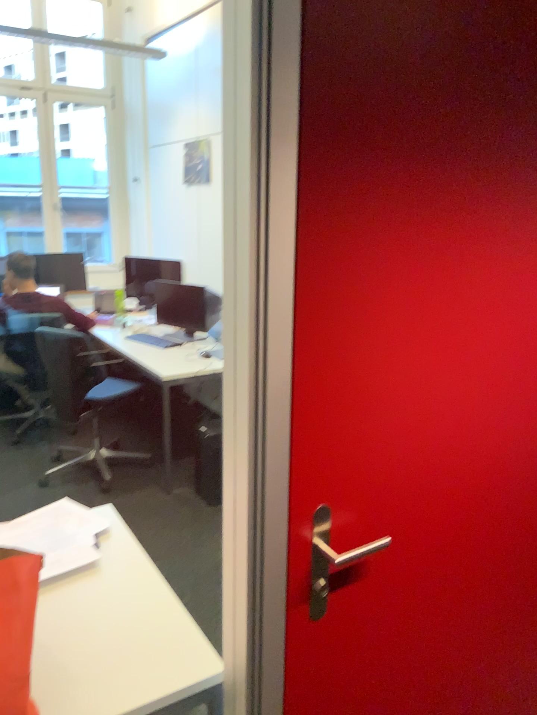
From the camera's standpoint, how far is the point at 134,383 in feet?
11.7

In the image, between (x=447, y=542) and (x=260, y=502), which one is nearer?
(x=260, y=502)

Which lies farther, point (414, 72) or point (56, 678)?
point (56, 678)

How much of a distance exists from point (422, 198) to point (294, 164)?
0.28 m

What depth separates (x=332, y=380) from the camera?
101 centimetres

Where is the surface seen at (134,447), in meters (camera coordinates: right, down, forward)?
(-0.90, 0.66, 4.01)

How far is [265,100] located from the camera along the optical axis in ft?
2.78

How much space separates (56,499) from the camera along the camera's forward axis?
11.2 ft

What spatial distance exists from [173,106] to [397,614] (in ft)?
14.1

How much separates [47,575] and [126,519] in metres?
1.76

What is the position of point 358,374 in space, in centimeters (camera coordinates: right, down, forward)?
(16, 4, 104)

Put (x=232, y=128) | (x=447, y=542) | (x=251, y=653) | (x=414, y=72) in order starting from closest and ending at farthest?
(x=232, y=128)
(x=414, y=72)
(x=251, y=653)
(x=447, y=542)

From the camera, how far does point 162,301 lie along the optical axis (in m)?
4.36

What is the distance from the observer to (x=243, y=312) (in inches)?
36.1

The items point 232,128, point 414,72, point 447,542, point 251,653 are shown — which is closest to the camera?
point 232,128

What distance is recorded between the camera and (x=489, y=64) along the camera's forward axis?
3.46 feet

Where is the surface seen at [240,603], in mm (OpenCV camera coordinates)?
(-47, 443, 1035)

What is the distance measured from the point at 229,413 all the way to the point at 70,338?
2808 millimetres

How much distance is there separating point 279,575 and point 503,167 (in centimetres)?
86

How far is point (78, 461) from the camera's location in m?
3.89

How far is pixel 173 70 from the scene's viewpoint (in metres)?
4.64

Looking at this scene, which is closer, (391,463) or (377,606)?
(391,463)

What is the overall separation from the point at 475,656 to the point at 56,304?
11.7 ft
